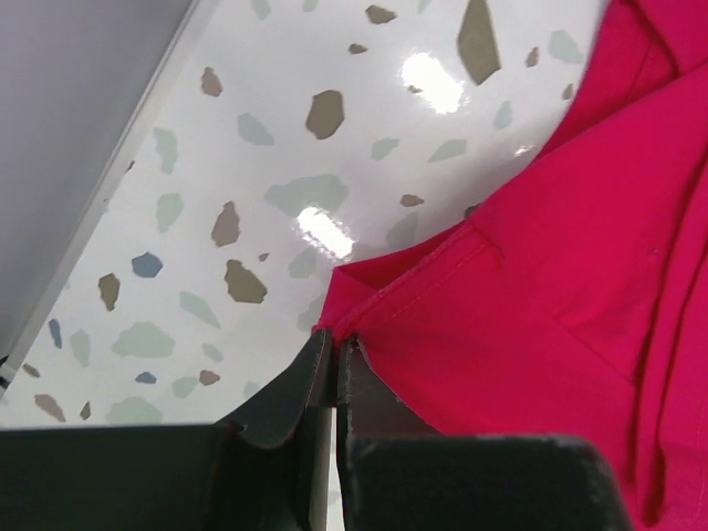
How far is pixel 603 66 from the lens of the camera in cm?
14.7

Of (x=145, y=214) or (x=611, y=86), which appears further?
(x=145, y=214)

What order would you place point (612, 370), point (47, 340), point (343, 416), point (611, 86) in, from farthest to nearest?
point (47, 340)
point (612, 370)
point (611, 86)
point (343, 416)

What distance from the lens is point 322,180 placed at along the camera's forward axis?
0.17 metres

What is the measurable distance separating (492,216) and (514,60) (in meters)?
0.06

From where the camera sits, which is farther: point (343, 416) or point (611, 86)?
point (611, 86)

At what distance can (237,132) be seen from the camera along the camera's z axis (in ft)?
0.58

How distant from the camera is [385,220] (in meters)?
0.17

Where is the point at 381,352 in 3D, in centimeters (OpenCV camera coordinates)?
(0.8, 3.3, 17.3)

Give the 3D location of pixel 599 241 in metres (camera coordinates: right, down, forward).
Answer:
(0.089, -0.010, 0.160)

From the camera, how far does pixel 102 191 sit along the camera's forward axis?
8.17 inches

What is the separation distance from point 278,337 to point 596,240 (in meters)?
0.14

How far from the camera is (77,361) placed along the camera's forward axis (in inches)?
8.78

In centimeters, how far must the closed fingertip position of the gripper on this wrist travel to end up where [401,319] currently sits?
3.4

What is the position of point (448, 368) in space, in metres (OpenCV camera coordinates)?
(0.036, 0.041, 0.177)

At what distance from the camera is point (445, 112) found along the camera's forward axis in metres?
0.16

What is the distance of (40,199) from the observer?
20.2cm

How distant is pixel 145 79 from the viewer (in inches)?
7.78

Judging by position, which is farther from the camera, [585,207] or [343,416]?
[585,207]

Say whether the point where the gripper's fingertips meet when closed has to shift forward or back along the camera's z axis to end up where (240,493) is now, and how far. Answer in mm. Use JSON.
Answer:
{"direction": "back", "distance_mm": 108}

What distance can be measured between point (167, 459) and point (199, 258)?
0.17 m

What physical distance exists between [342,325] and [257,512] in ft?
0.40

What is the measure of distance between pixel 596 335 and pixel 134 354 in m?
0.21

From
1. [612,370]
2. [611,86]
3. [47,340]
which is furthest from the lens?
[47,340]

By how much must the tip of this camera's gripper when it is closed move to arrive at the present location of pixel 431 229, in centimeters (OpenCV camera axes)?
(3.7, -4.0, 2.5)

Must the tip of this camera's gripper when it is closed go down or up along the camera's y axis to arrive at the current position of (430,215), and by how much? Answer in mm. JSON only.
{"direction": "up", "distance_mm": 46}

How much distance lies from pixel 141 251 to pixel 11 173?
0.06m
